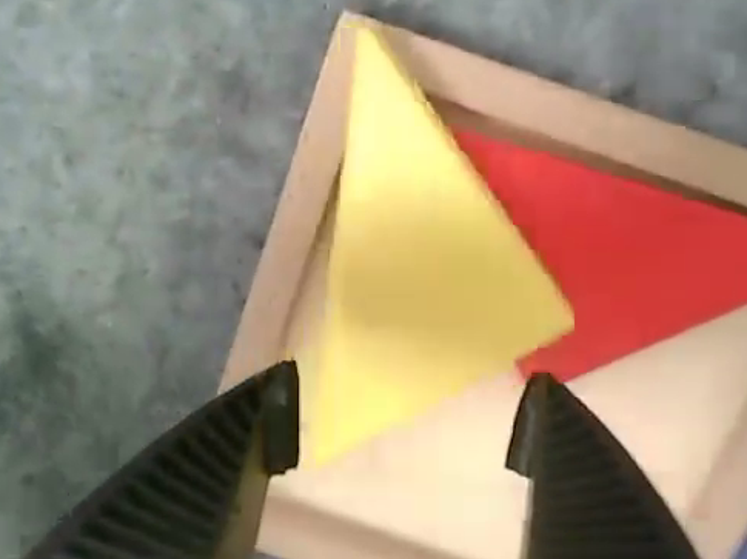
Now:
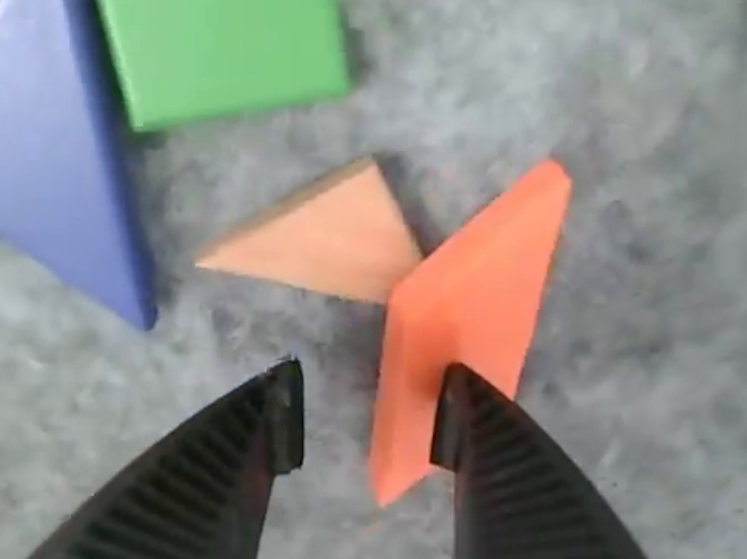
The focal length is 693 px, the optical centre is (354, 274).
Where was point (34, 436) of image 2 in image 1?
out of view
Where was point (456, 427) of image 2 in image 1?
on the gripper
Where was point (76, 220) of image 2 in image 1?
out of view
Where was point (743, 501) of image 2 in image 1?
out of view
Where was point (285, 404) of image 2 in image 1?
on the gripper
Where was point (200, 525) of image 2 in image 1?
on the gripper
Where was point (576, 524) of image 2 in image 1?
on the gripper
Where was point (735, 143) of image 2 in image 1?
out of view
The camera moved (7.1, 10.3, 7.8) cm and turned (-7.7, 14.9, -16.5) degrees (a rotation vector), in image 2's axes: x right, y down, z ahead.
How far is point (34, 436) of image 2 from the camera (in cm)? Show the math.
In image 1: out of view, so can't triangulate
Depth by eye ~ 13.7 cm
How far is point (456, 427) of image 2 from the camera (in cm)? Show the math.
In image 1: it moves with the camera, so can't triangulate
Depth by eye ~ 11.0 cm
